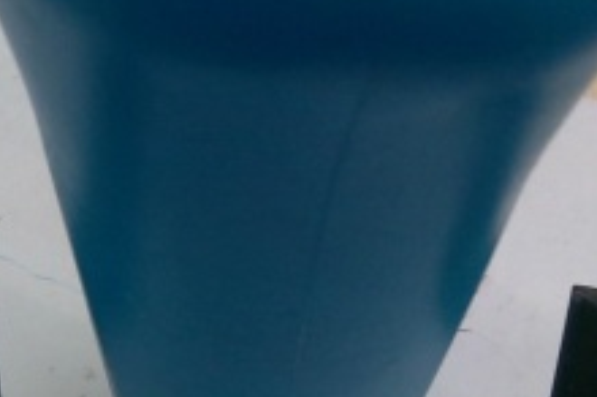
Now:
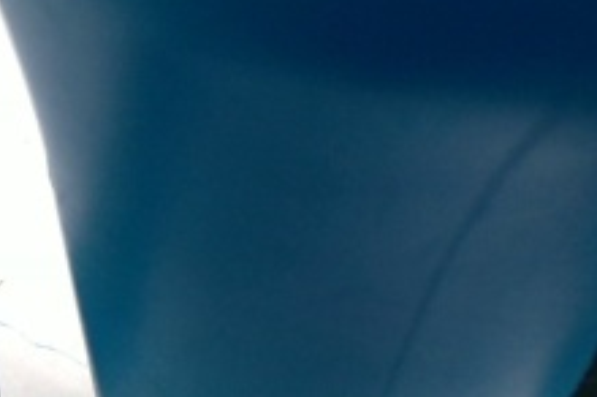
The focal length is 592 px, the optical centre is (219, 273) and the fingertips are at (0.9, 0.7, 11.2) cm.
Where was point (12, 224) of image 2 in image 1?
[6, 160]
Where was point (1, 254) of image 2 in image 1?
out of view
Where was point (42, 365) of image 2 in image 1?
[42, 296]
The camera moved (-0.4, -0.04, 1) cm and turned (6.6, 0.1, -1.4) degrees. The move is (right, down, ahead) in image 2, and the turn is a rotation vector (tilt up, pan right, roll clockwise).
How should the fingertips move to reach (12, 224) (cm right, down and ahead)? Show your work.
In image 1: (6, 160)
Lens distortion: small
With the camera's turn undone = (6, 160) rotated by (-6.6, -0.1, 1.4) degrees = (10, 224)
Shift in x = 10 - 12 = -2 px, too small to triangulate
Depth ≈ 23.5 cm
Right of the camera = (x - centre x) * depth / focal length = (12 - 219) * 23.5 / 592 = -8.2 cm
Down from the camera = (y - centre y) * depth / focal length = (224 - 273) * 23.5 / 592 = -1.9 cm
Offset = (right, down, depth) - fingertips = (-8.2, -1.9, 23.5) - (0.9, 0.7, 11.2) = (-9.1, -2.6, 12.3) cm
Is that point where the fingertips would close? no
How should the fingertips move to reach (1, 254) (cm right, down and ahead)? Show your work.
In image 1: out of view, so can't triangulate
Depth ≈ 22.4 cm
Right of the camera = (x - centre x) * depth / focal length = (1 - 219) * 22.4 / 592 = -8.2 cm
Down from the camera = (y - centre y) * depth / focal length = (254 - 273) * 22.4 / 592 = -0.7 cm
Offset = (right, down, depth) - fingertips = (-8.2, -0.7, 22.4) - (0.9, 0.7, 11.2) = (-9.1, -1.4, 11.2) cm
Is that point where the fingertips would close? no
